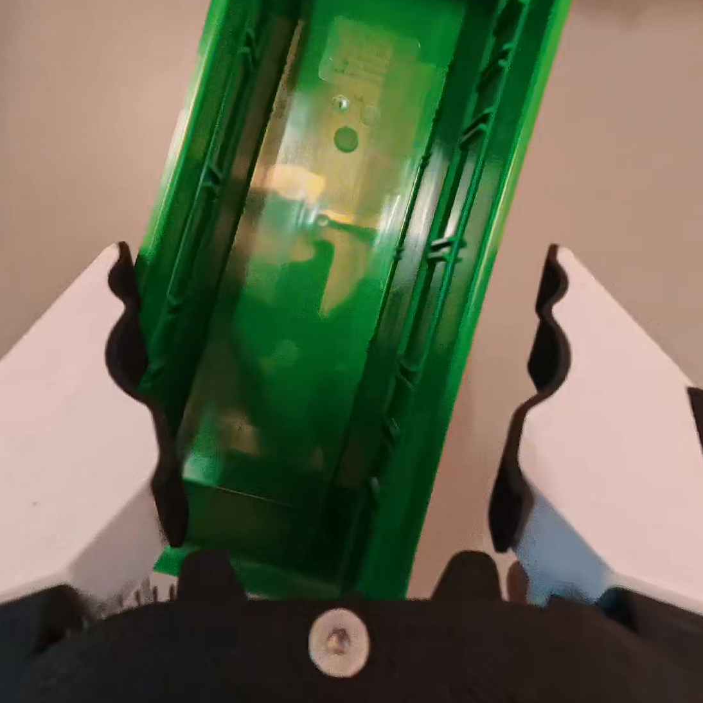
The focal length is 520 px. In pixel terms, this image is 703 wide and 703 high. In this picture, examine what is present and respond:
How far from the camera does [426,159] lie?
9.31 inches

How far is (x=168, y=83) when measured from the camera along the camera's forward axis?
0.832ft

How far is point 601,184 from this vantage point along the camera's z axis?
0.285 meters

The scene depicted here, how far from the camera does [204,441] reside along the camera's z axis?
24.5 centimetres

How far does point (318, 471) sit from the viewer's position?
0.843ft

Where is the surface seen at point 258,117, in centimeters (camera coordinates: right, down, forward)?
(-4.0, -10.2, 21.0)

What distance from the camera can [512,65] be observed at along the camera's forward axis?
0.163 metres

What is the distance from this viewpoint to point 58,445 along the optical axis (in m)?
0.075

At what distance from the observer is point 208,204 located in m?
0.175

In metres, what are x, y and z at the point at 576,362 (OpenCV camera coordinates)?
(0.039, 0.001, 0.091)

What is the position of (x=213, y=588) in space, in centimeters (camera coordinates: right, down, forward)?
(-1.5, 2.5, 6.1)

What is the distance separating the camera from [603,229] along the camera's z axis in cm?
28.9
